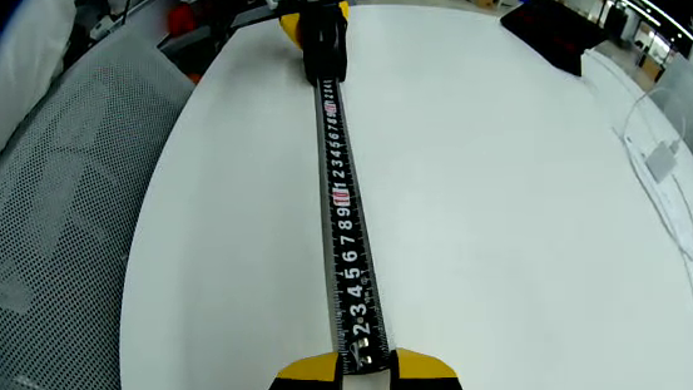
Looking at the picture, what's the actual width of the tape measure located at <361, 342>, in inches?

~1.0in

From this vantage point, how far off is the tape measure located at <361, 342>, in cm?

~11.9cm

